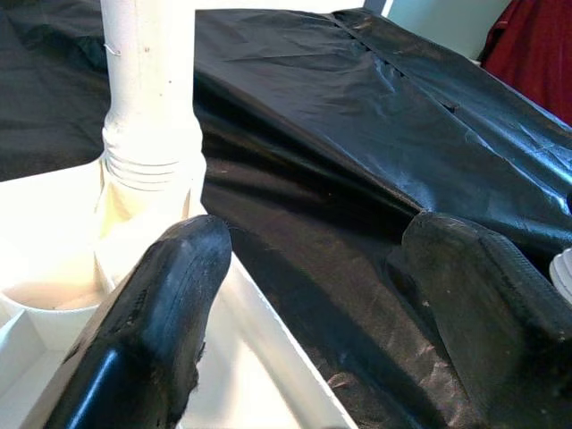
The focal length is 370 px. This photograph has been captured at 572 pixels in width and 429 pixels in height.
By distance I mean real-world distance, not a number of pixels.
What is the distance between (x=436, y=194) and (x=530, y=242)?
7.1 cm

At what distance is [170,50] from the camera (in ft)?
0.452

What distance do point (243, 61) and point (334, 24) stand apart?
230 mm

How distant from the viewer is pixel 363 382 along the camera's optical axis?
6.46 inches

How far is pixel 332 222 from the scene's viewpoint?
0.750ft

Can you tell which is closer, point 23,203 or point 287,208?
point 23,203

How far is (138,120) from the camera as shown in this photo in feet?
0.501

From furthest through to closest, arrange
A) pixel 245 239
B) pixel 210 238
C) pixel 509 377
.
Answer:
pixel 245 239, pixel 210 238, pixel 509 377

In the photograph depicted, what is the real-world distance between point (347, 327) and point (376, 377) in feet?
0.087

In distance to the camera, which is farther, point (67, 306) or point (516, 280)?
point (67, 306)

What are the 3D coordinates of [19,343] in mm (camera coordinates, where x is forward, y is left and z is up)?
(122, 94, -44)

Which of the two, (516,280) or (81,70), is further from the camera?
(81,70)

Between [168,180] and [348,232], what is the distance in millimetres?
113

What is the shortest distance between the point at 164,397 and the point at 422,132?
0.322m

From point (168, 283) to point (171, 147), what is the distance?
0.360 ft

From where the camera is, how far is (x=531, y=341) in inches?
2.28

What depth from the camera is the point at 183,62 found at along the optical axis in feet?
0.470

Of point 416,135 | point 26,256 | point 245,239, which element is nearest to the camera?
point 26,256

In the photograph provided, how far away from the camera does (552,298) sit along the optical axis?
0.060 m

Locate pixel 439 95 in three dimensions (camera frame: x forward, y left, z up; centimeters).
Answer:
(41.2, -16.9, 13.7)

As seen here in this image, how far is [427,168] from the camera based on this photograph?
0.931ft

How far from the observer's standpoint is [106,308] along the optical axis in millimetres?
61

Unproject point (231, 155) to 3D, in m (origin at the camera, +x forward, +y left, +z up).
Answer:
(0.253, 0.042, 0.042)
